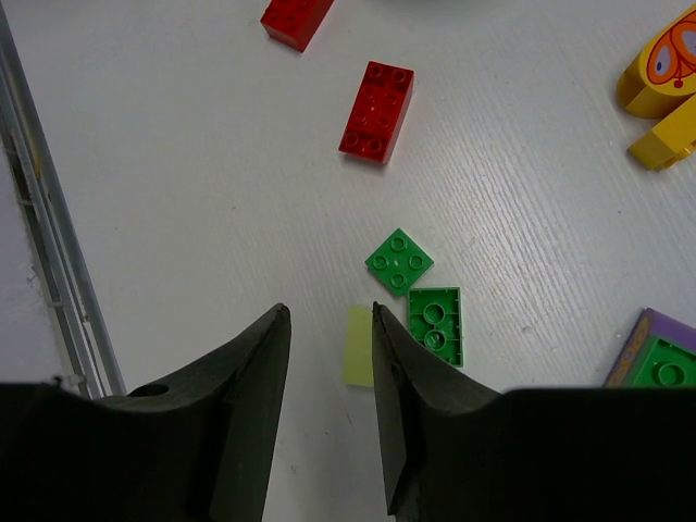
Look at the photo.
After turning the image 90 degrees counterclockwise, is the lime green lego at (x=359, y=339) above or below the purple plastic brick at (x=654, y=323)?
A. below
B. above
A
If the green plastic brick at (x=397, y=263) were turned to face away from the purple plastic brick at (x=654, y=323), which way would it face in the image, left or right?
A. right
B. left
B
